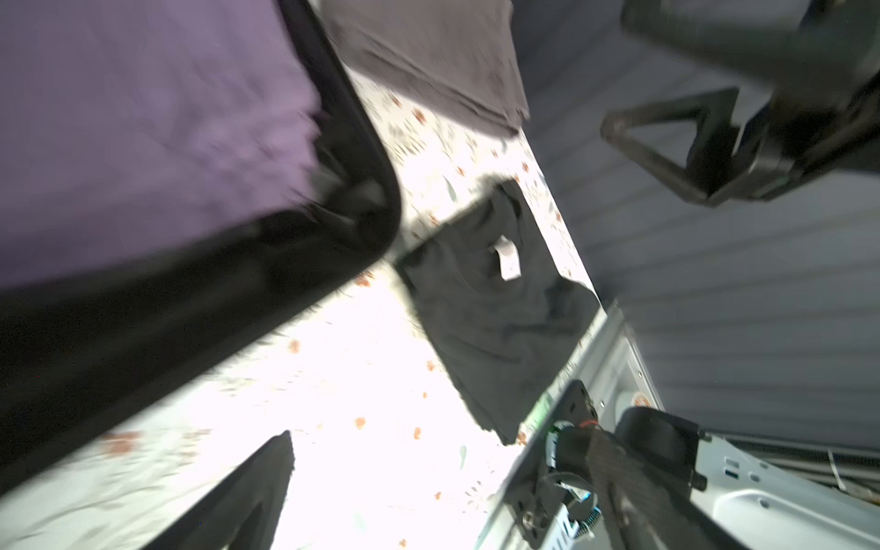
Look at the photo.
How much must you move, and which ways, to put your fingers on the purple garment at column 160, row 100?
(A) left by 14.8 centimeters; up by 9.2 centimeters; forward by 12.8 centimeters
(B) right by 14.8 centimeters; up by 9.2 centimeters; forward by 12.8 centimeters
(C) right by 14.8 centimeters; down by 9.2 centimeters; forward by 12.8 centimeters
(D) left by 14.8 centimeters; down by 9.2 centimeters; forward by 12.8 centimeters
=> A
In the gripper's own coordinates, how far up or down is the grey towel at column 435, row 48 from its approach axis?
(A) down by 14.9 centimeters
(B) up by 14.9 centimeters
=> B
how far ahead along the gripper direction is the grey towel at column 435, row 48
(A) 26.6 centimeters
(B) 37.9 centimeters
(C) 53.8 centimeters
=> B
